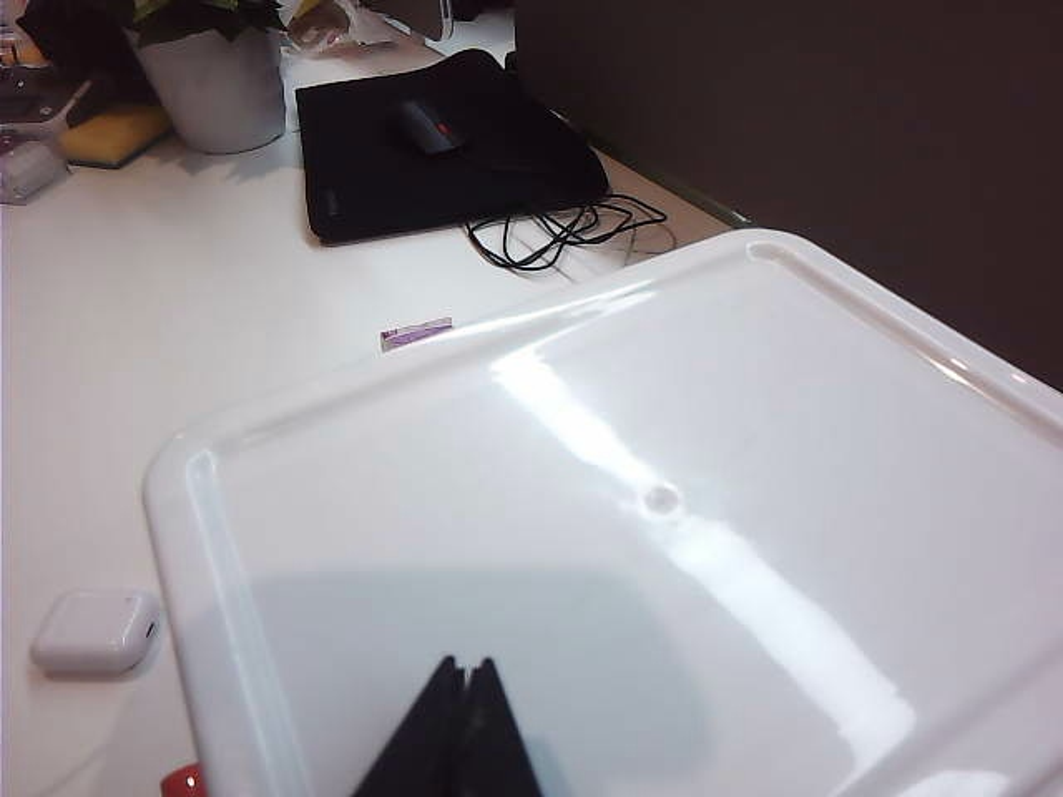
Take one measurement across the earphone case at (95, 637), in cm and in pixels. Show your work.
True size: about 4.4 cm
Edge pixels: (95, 591), (95, 678)
Size in pixels = 678 - 591 = 87 px
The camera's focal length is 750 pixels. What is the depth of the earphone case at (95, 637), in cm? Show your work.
Distance = focal length * true size / size in pixels = 750 * 4.4 / 87 = 37.9 cm
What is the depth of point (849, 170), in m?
0.54
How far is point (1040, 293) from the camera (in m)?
0.46
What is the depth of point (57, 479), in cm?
49.0
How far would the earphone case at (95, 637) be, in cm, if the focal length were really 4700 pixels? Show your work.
Distance = focal length * true size / size in pixels = 4700 * 4.4 / 87 = 237.7 cm
